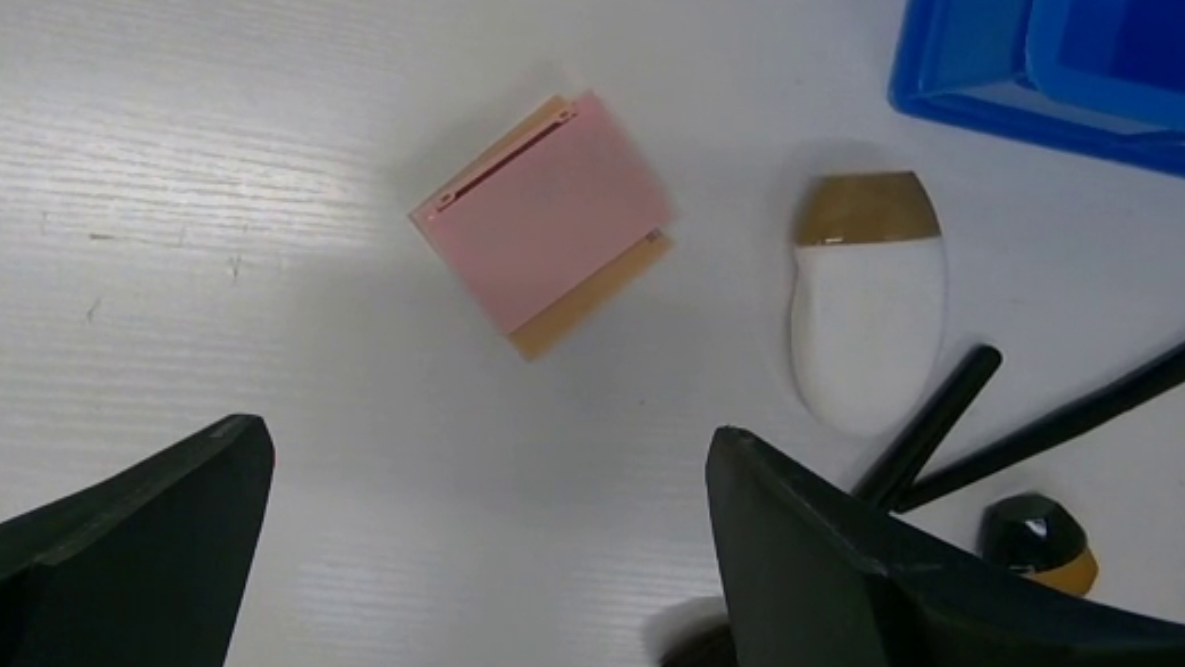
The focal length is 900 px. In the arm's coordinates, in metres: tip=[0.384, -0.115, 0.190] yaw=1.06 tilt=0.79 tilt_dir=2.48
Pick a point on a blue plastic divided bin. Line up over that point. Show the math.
Blue plastic divided bin: pixel (1106, 35)
Spot straight below the gripper: (427, 336)
Gap right in the image ≈ 0.255 m
Gap up in the image ≈ 0.115 m
Image right, in the arm's axes = (cos(yaw), sin(yaw)) = (cos(1.06), sin(1.06)) = (0.489, 0.872)
Image up, in the arm's axes = (-sin(yaw), cos(yaw)) = (-0.872, 0.489)
Move = gap right · image right + gap up · image up = 0.255 · (0.489, 0.872) + 0.115 · (-0.872, 0.489) = (0.024, 0.279) m
Target = tip + move = (0.384, -0.115) + (0.024, 0.279) = (0.408, 0.164) m
Distance to move = √(0.024² + 0.279²) = 0.280 m
Lined up already (within 0.02 m)? 0.280 ≥ 0.02, so no
